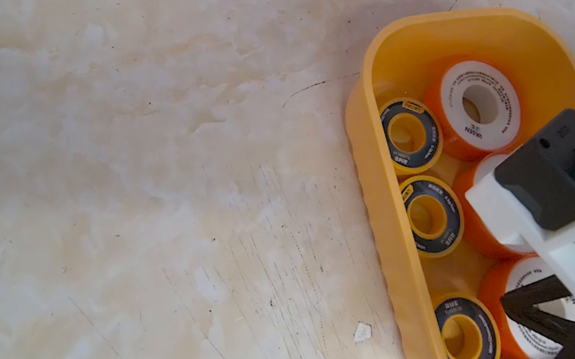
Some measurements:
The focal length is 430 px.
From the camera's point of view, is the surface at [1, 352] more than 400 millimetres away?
nope

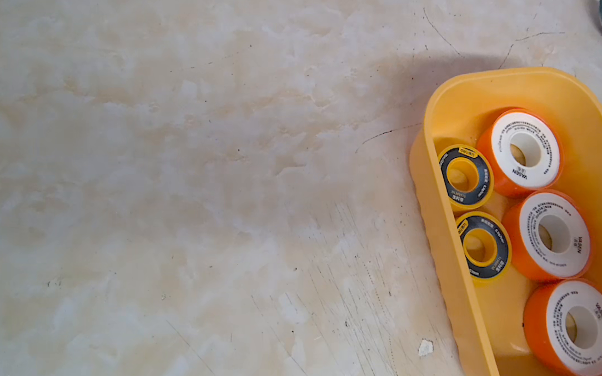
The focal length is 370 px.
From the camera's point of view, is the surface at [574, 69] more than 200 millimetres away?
yep

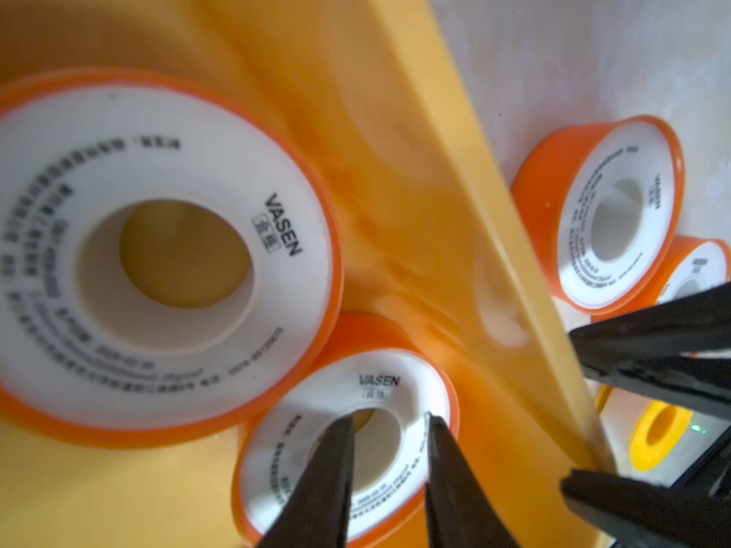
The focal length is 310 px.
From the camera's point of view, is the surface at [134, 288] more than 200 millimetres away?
nope

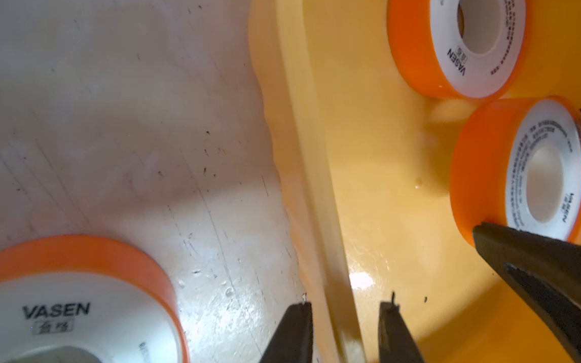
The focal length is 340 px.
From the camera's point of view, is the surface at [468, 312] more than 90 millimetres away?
yep

